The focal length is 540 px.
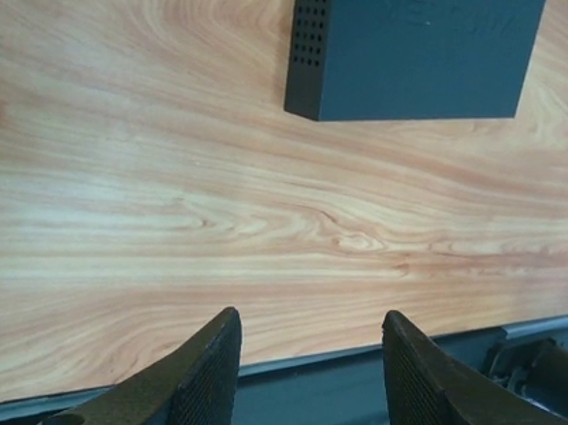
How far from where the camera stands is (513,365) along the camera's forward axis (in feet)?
1.627

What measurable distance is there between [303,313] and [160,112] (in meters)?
0.146

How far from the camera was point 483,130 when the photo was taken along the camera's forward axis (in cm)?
35.1

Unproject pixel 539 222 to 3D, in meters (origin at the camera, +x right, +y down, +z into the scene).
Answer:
(0.223, 0.008, 0.451)

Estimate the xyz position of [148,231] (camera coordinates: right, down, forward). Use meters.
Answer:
(-0.057, 0.008, 0.229)

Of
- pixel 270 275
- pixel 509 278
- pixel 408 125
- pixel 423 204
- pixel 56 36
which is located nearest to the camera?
pixel 56 36

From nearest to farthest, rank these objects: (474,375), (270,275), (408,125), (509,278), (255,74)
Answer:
1. (474,375)
2. (255,74)
3. (270,275)
4. (408,125)
5. (509,278)

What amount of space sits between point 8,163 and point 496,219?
0.336 meters

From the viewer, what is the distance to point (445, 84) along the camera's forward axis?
0.272 metres

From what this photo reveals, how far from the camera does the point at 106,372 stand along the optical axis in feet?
0.784

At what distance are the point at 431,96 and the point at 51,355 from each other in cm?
21.2

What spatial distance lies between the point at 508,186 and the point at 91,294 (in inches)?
12.16

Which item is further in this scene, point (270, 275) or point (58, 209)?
point (270, 275)

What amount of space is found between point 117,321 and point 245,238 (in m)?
0.070

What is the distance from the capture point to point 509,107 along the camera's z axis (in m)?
0.315

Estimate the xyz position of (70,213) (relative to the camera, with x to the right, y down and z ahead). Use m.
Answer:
(-0.080, 0.001, 0.206)

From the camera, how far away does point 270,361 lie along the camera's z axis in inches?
11.94

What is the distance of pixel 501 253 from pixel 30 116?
36.5cm

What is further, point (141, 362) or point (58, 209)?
point (141, 362)

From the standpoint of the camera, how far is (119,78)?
20.1 cm

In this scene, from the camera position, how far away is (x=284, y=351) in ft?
1.010

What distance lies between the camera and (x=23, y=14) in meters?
0.176

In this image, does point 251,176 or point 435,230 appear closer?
point 251,176
